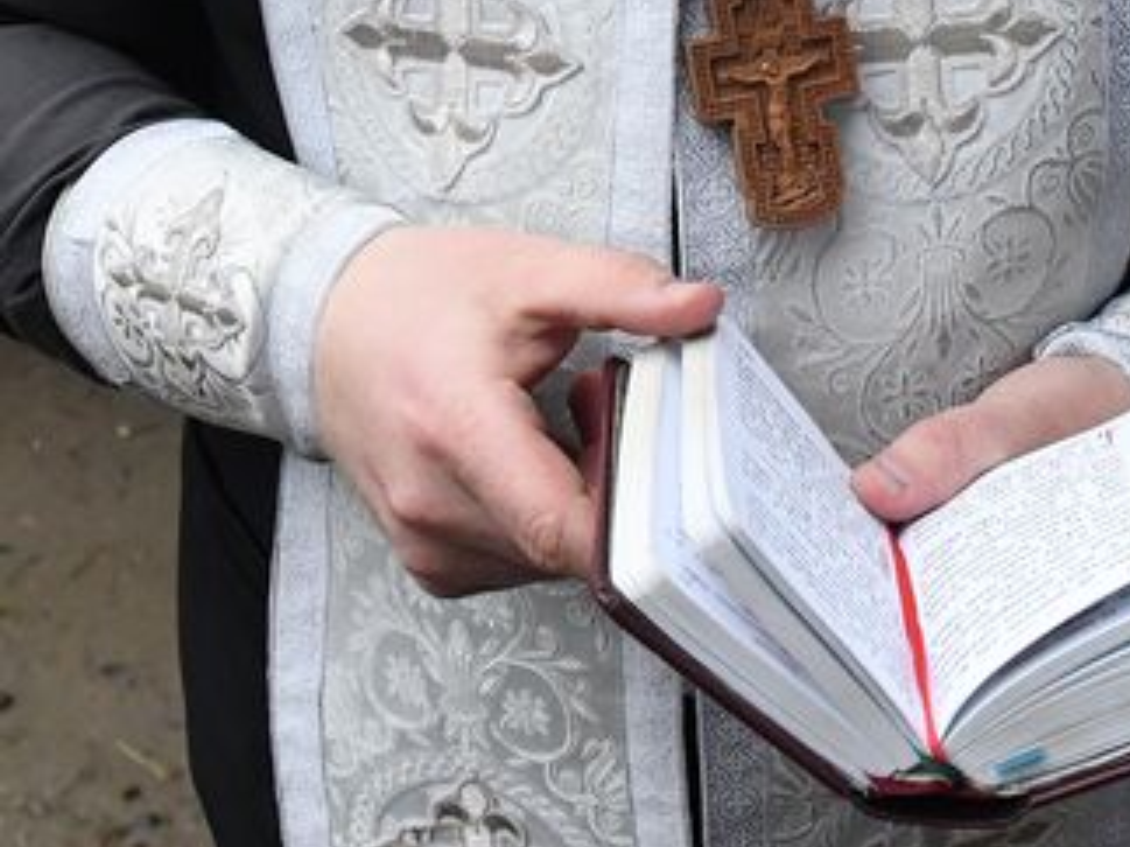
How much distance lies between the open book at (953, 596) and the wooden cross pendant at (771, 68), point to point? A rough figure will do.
about 0.18 m

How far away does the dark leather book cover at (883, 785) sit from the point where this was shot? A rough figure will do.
about 1.09 m

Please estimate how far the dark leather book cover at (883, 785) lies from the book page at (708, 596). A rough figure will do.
about 0.08 m

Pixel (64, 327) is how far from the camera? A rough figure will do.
about 1.25 m

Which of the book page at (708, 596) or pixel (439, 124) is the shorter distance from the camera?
the book page at (708, 596)

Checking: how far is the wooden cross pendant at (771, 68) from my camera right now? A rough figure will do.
about 1.18 m

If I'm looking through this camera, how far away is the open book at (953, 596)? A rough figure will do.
about 1.12 m

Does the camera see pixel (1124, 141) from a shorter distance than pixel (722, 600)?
no

